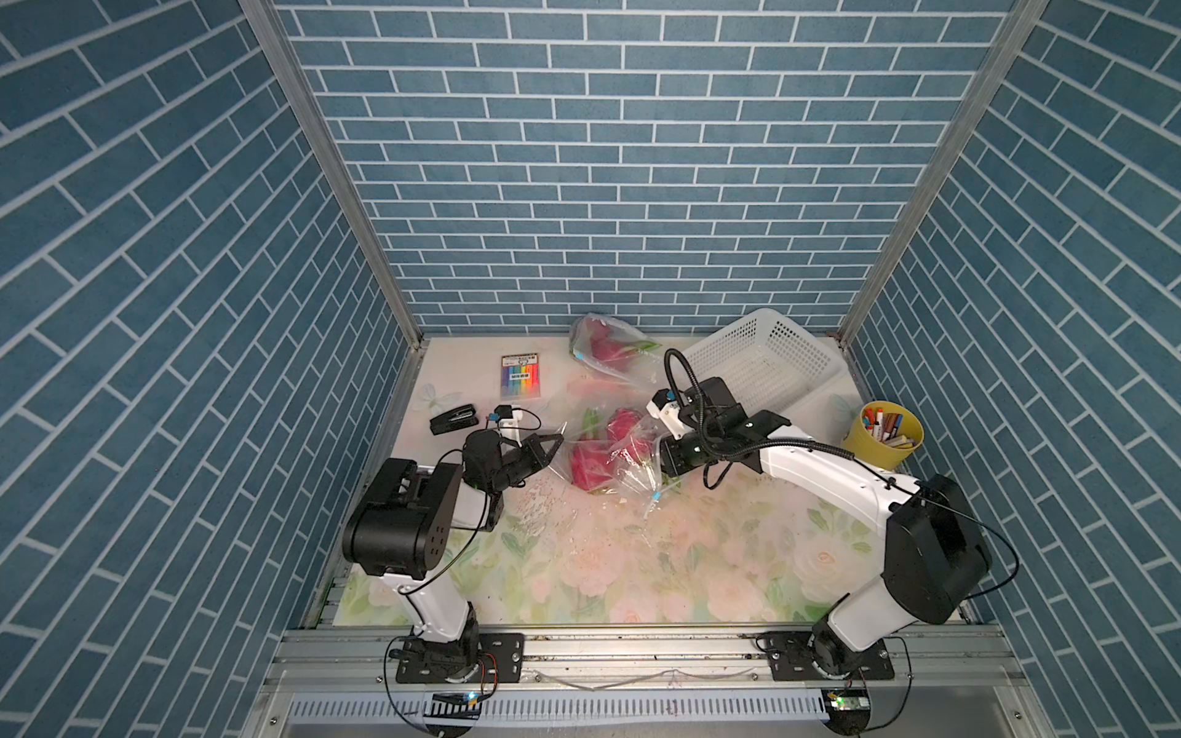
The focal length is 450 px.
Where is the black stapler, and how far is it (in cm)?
(462, 417), 104.1 cm
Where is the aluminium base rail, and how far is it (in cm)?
(587, 684), 73.3 cm
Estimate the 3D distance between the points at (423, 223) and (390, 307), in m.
0.264
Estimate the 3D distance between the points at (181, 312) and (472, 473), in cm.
44.0
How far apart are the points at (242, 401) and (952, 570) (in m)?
0.946
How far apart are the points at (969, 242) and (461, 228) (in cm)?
102.1
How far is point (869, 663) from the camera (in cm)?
75.0
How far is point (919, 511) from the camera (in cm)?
49.1
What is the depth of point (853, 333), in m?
1.238
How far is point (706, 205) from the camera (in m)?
0.979
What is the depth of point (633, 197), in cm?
96.3
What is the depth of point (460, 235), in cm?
103.1
